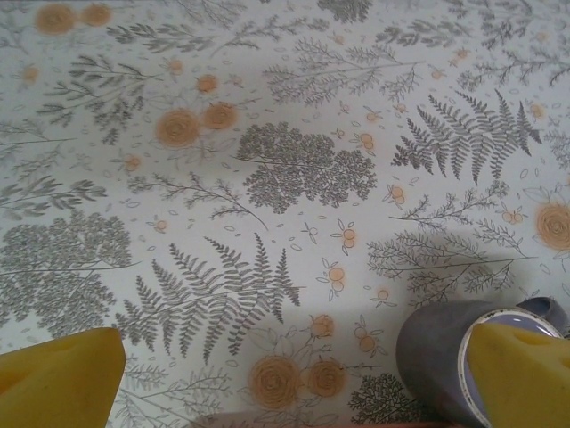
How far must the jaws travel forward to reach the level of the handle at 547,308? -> approx. 13.0 cm
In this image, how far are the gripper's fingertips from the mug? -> approx. 17.6 cm
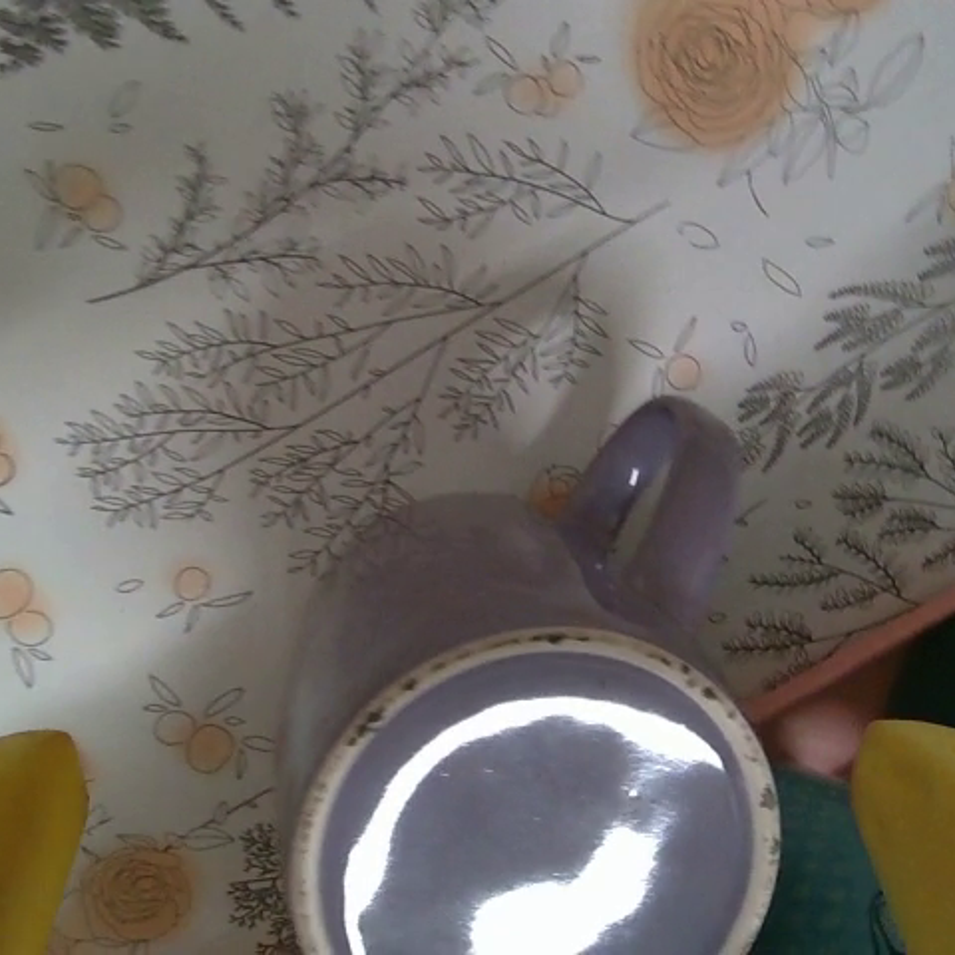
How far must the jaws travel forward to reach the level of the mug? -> approx. 1.3 cm
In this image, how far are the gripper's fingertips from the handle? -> approx. 8.6 cm
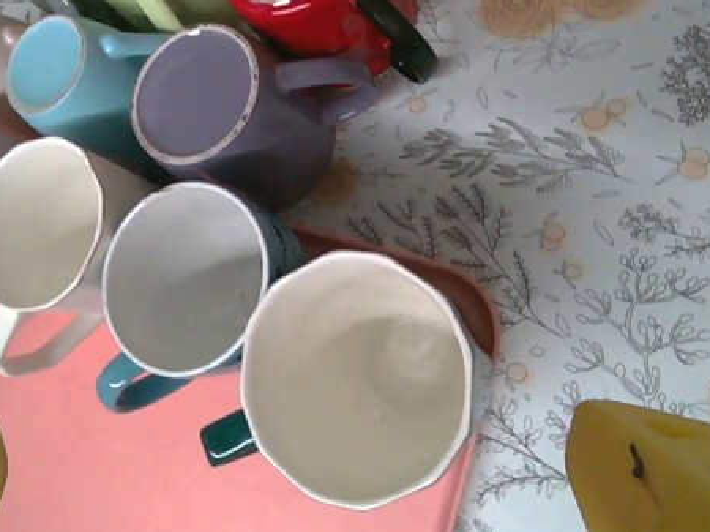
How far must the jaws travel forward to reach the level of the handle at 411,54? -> approx. 23.4 cm
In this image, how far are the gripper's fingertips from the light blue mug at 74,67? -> approx. 26.6 cm
